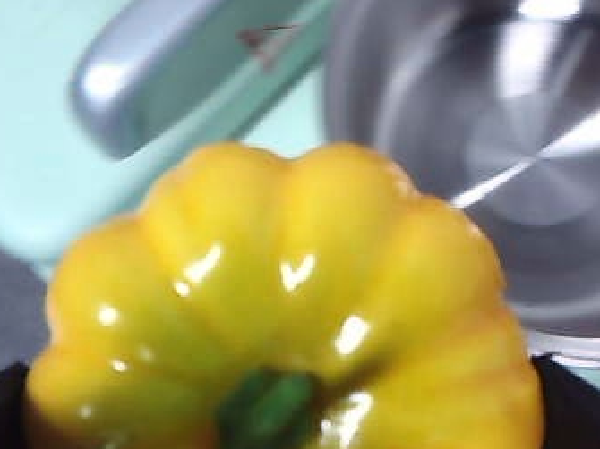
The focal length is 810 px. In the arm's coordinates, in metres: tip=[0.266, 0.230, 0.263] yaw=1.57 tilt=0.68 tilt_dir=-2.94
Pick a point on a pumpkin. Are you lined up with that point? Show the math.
Pumpkin: at (289, 383)
Spot straight below the gripper: (283, 388)
Offset right in the picture ≈ 0.004 m
Offset up in the picture ≈ -0.001 m
Picture right, in the arm's axes = (cos(yaw), sin(yaw)) = (cos(1.57), sin(1.57)) = (0.001, 1.000)
Picture up, in the arm's axes = (-sin(yaw), cos(yaw)) = (-1.000, 0.001)
Move = offset right × picture right + offset up × picture up = 0.004 × (0.001, 1.000) + (-0.001) × (-1.000, 0.001) = (0.001, 0.004) m
Target = tip + move = (0.266, 0.230) + (0.001, 0.004) = (0.267, 0.234) m
Length of the move = √(0.001² + 0.004²) = 0.004 m
Lined up (within 0.02 m)? 0.004 < 0.02, so yes
